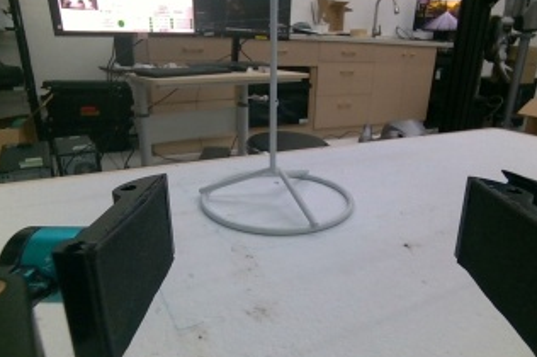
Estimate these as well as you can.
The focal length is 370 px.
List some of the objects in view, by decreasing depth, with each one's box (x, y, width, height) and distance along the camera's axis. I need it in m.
1. wooden drawer cabinet: [314, 94, 58, 35], 2.942 m
2. wooden drawer cabinet: [316, 63, 58, 32], 2.804 m
3. wooden drawer cabinet: [319, 42, 55, 21], 2.713 m
4. wooden drawer cabinet: [241, 41, 78, 25], 2.595 m
5. wooden drawer cabinet: [148, 37, 83, 26], 2.419 m
6. wooden desk: [127, 71, 182, 96], 2.246 m
7. black stool: [246, 131, 82, 24], 1.397 m

